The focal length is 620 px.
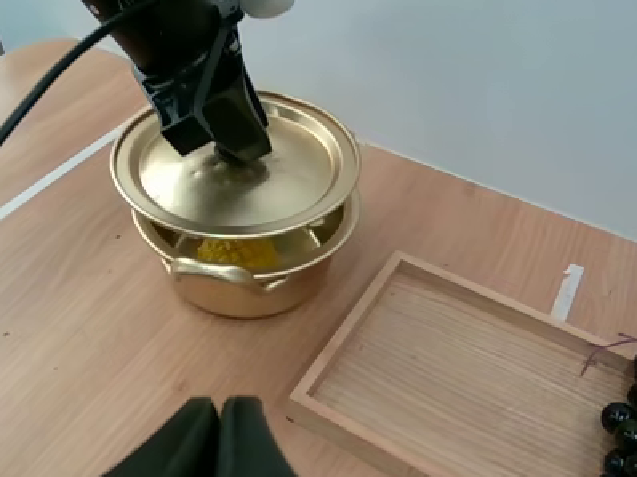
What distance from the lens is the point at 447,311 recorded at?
47.0 centimetres

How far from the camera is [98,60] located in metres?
0.726

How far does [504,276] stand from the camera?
1.685 ft

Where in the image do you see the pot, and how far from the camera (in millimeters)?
(248,287), 397 millimeters

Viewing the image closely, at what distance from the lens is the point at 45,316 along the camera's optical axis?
45.1cm

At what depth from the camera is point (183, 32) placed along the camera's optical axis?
1.071 ft

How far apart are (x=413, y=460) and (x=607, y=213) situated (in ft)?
1.028

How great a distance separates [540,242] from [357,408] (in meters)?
0.244

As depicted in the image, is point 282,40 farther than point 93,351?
Yes

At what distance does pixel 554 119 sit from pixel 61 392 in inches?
17.21

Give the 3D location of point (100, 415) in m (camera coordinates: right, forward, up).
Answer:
(-0.143, 0.395, -0.116)

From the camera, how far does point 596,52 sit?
0.477 meters

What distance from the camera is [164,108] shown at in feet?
1.125

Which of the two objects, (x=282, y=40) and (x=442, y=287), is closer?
(x=442, y=287)

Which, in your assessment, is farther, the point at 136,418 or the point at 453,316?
the point at 453,316

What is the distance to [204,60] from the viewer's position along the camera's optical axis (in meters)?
0.338

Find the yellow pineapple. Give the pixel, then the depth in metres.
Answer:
(226,252), 0.408 metres

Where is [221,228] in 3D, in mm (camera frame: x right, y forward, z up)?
(-60, 383, 6)

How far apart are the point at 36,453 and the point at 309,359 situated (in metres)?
0.188

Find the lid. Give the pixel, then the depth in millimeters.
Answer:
(255,170), 427 millimeters
